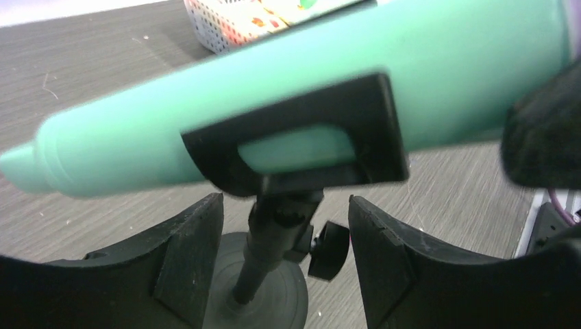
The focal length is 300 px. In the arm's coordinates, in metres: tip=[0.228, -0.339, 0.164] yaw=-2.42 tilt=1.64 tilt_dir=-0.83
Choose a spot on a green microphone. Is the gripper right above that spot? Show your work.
Green microphone: at (411, 62)
Spot straight below the gripper: (254, 302)
Error right in the image ≈ 0.004 m
Error up in the image ≈ -0.044 m (measured in the arm's xy plane; from this camera angle, the point appears above the landing spot)
Image right, in the arm's axes = (cos(yaw), sin(yaw)) = (cos(-2.42), sin(-2.42)) = (-0.751, -0.661)
Image up, in the arm's axes = (-sin(yaw), cos(yaw)) = (0.661, -0.751)
Move = error right × image right + error up × image up = 0.004 × (-0.751, -0.661) + (-0.044) × (0.661, -0.751) = (-0.032, 0.030) m
Target = tip + move = (0.228, -0.339) + (-0.032, 0.030) = (0.196, -0.309) m
Length of the move = √((-0.032)² + 0.030²) = 0.044 m
Lined up (within 0.02 m)? 0.044 ≥ 0.02, so no
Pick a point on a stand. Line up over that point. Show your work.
Stand: at (263, 253)
Spot straight below the gripper: (254, 302)
Error right in the image ≈ -0.009 m (measured in the arm's xy plane; from this camera angle, the point appears right of the landing spot)
Error up in the image ≈ -0.032 m (measured in the arm's xy plane; from this camera angle, the point appears above the landing spot)
Image right, in the arm's axes = (cos(yaw), sin(yaw)) = (cos(-2.42), sin(-2.42)) = (-0.751, -0.661)
Image up, in the arm's axes = (-sin(yaw), cos(yaw)) = (0.661, -0.751)
Move = error right × image right + error up × image up = -0.009 × (-0.751, -0.661) + (-0.032) × (0.661, -0.751) = (-0.014, 0.030) m
Target = tip + move = (0.228, -0.339) + (-0.014, 0.030) = (0.214, -0.309) m
Length of the move = √((-0.014)² + 0.030²) = 0.033 m
Lined up before the move (within 0.02 m)? 0.033 ≥ 0.02, so no
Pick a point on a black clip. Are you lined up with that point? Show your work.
Black clip: at (384, 131)
Spot straight below the gripper: (254, 302)
Error right in the image ≈ 0.002 m
Error up in the image ≈ -0.051 m (measured in the arm's xy plane; from this camera angle, the point appears above the landing spot)
Image right, in the arm's axes = (cos(yaw), sin(yaw)) = (cos(-2.42), sin(-2.42)) = (-0.751, -0.661)
Image up, in the arm's axes = (-sin(yaw), cos(yaw)) = (0.661, -0.751)
Move = error right × image right + error up × image up = 0.002 × (-0.751, -0.661) + (-0.051) × (0.661, -0.751) = (-0.035, 0.037) m
Target = tip + move = (0.228, -0.339) + (-0.035, 0.037) = (0.193, -0.302) m
Length of the move = √((-0.035)² + 0.037²) = 0.051 m
Lined up (within 0.02 m)? 0.051 ≥ 0.02, so no
